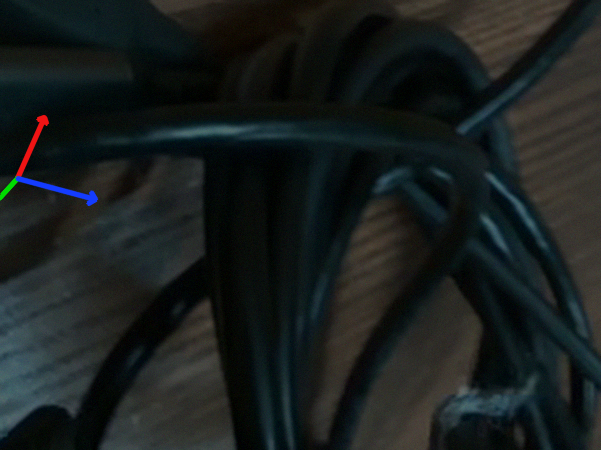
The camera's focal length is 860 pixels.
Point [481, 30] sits 150 millimeters from the camera.
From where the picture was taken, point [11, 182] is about 108 millimeters away.
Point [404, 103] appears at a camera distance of 120 millimeters.
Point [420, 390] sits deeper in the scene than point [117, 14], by 92 millimeters.
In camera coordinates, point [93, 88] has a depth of 88 millimeters.
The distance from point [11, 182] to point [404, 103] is 54 millimeters.
